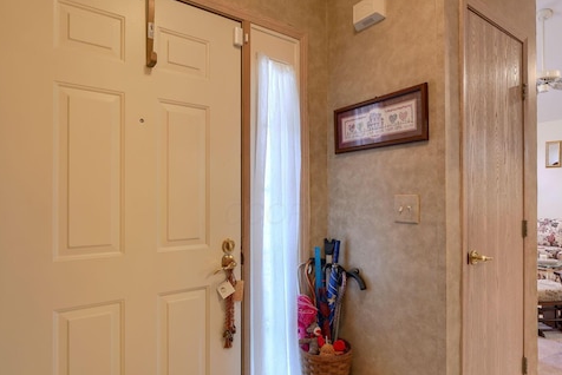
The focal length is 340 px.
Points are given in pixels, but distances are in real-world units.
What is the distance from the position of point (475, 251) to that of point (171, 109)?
5.02 ft

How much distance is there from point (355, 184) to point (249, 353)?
104cm

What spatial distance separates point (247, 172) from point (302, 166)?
0.35 metres

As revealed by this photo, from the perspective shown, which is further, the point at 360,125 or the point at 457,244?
the point at 360,125

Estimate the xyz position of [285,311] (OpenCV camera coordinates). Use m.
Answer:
(0.02, 0.67, 1.77)

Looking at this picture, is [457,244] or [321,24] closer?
[457,244]

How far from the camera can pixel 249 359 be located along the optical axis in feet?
5.49

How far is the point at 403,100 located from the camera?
5.24ft

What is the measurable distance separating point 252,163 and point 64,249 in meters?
0.87

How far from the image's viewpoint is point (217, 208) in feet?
5.37

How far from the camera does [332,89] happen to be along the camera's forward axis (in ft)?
6.69

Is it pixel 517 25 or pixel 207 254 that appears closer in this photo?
pixel 207 254

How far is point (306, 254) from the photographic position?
1.91m

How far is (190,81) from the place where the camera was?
1.60 meters

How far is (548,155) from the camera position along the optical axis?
5.89 m

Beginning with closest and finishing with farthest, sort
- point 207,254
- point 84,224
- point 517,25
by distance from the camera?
point 84,224
point 207,254
point 517,25

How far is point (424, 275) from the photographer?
148 cm

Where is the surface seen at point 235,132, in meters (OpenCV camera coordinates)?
(-0.22, -0.26, 1.71)

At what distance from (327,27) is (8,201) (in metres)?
1.79

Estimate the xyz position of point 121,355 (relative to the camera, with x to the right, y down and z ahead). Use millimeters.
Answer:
(-650, 688, 1379)

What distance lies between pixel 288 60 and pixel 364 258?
1.15 metres

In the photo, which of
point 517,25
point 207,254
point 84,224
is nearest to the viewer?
point 84,224

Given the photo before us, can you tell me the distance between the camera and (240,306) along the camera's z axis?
168 centimetres
